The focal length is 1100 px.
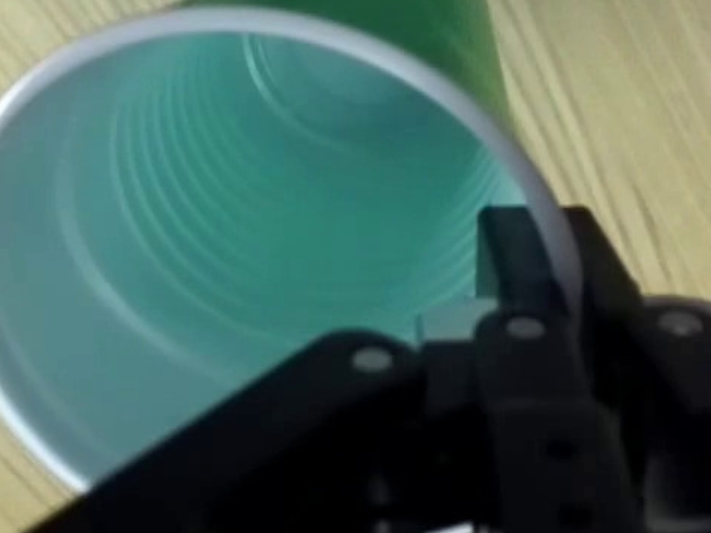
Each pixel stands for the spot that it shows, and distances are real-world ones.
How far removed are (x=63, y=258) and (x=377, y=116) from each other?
0.324 feet

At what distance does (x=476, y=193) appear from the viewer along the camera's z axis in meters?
0.218

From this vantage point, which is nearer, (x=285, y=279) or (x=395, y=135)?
(x=285, y=279)

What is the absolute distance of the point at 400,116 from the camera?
0.253 meters

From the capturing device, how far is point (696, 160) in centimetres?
31.8

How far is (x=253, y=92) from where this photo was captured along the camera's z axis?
0.244m

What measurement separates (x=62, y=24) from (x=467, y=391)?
0.245 m

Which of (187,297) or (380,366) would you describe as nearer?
(380,366)

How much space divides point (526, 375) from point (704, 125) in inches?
8.39

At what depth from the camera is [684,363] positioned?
12.3 centimetres

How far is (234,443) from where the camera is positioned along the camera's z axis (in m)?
0.109

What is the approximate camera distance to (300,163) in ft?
0.781

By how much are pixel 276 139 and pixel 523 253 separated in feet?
0.327

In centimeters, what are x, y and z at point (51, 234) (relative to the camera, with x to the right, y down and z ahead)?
(-4.8, -0.5, 17.4)

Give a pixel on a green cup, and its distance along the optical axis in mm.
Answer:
(273, 204), 223 mm

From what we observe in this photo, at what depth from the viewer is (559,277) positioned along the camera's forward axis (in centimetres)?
14.7

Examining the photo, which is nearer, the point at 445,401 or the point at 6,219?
the point at 445,401

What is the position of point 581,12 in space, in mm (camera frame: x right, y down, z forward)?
(62, -69, 295)
